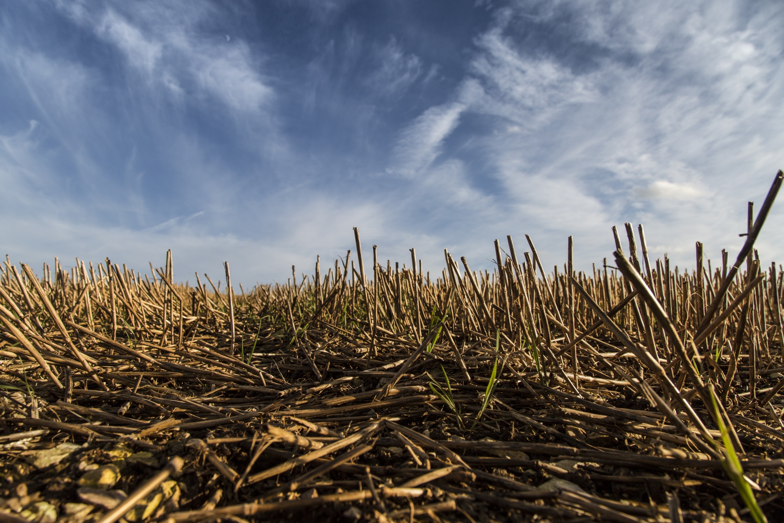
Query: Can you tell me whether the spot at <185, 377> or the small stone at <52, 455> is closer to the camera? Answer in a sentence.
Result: Of the two, the spot at <185, 377> and the small stone at <52, 455>, the one nearest the camera is the small stone at <52, 455>.
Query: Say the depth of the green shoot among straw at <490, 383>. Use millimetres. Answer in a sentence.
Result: Measured from the camera, the green shoot among straw at <490, 383> is 414 millimetres away.
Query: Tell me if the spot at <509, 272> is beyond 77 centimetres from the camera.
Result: no
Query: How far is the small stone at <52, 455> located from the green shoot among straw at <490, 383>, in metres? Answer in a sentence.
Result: A string stretched from the small stone at <52, 455> to the green shoot among straw at <490, 383> would measure 0.356 metres.
